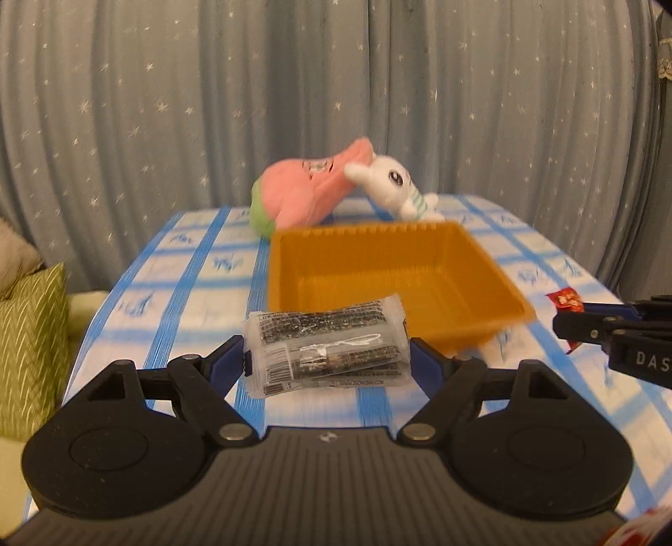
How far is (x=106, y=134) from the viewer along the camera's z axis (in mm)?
591

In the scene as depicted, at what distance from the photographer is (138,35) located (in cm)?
47.7

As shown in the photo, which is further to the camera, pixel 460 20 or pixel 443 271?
pixel 460 20

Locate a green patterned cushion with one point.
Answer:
(30,348)

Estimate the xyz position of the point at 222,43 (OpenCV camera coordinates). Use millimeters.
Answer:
(-235, -499, 542)

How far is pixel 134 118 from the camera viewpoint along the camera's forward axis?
1.938 ft

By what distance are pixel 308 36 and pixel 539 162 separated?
0.737 meters

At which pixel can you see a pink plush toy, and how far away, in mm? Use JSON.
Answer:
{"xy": [306, 189], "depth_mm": 491}

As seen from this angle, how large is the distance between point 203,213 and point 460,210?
23.20 inches

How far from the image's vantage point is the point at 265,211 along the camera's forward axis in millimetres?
498

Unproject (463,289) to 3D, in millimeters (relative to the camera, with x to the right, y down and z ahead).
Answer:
(180, 31, 390)

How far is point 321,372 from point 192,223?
1.950 ft

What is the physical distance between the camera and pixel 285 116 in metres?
0.713

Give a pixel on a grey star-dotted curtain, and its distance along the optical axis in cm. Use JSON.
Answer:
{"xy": [336, 84], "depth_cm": 58.5}

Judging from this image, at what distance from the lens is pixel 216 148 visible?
67.6 cm

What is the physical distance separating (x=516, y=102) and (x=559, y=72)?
0.280 m

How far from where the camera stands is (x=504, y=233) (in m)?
0.558

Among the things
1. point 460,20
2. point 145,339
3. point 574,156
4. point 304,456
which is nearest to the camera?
point 304,456

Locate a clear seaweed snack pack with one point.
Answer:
(325, 342)

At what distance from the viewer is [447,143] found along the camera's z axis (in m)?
0.752

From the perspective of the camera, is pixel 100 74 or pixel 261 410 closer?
pixel 261 410
